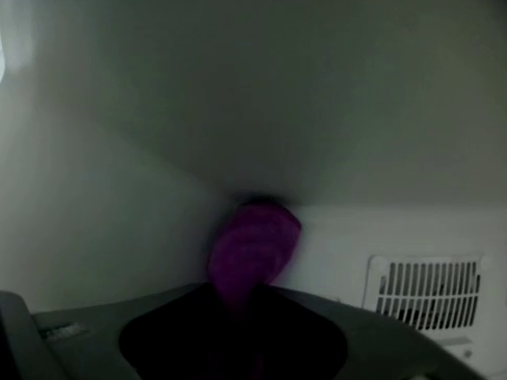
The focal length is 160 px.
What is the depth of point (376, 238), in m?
0.09
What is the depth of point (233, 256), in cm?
10.3
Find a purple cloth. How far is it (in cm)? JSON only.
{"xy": [254, 242], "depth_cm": 10.9}
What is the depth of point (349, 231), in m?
0.10
